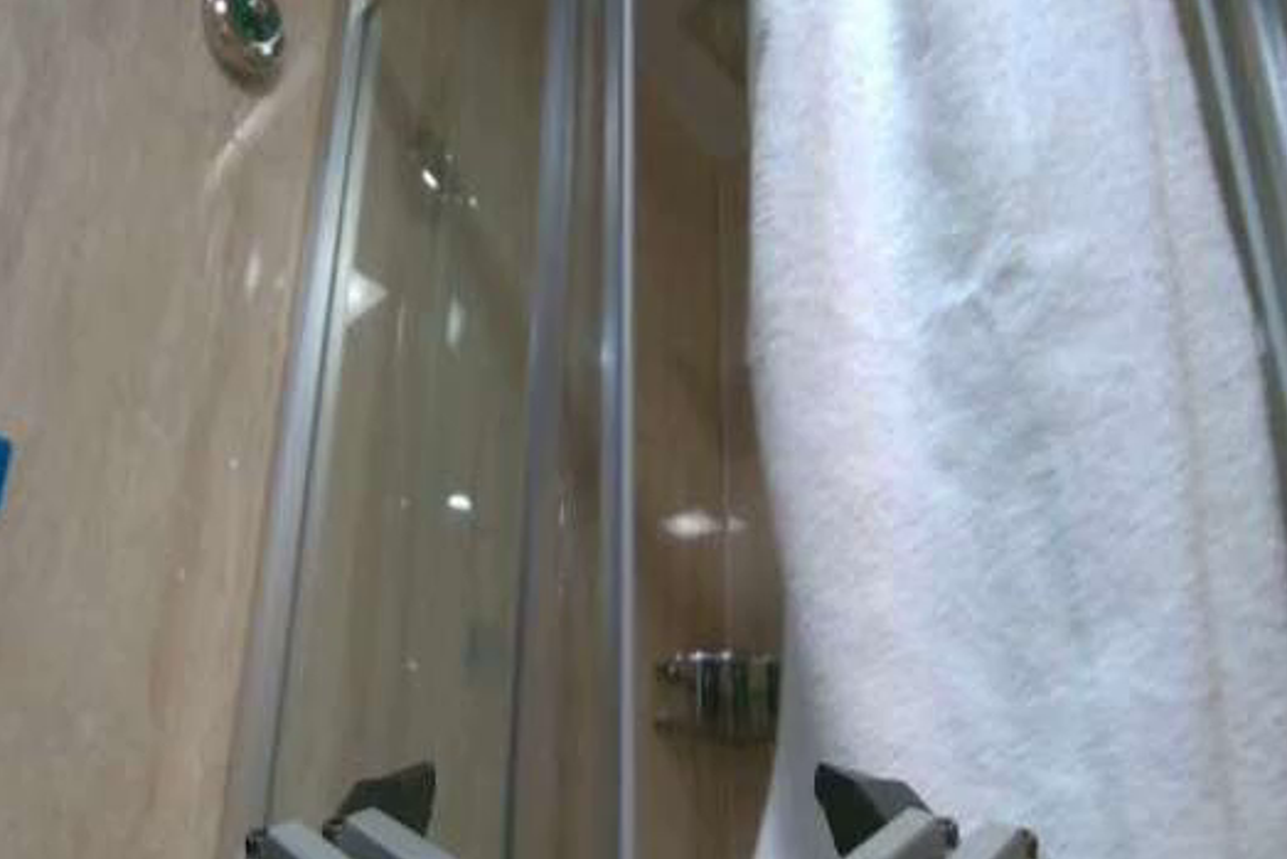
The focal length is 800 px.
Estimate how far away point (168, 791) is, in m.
0.751
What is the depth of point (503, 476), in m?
0.645
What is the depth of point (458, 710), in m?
0.624
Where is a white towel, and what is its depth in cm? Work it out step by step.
Pixel: (997, 463)
Edge pixels: (780, 540), (1272, 473)
Size in pixels = √((1272 - 780)² + (540 - 473)²) = 497 px
Actual size ≈ 25.0 cm
Depth = focal length · actual size / size in pixels = 800 · 25.0 / 497 = 40.2 cm
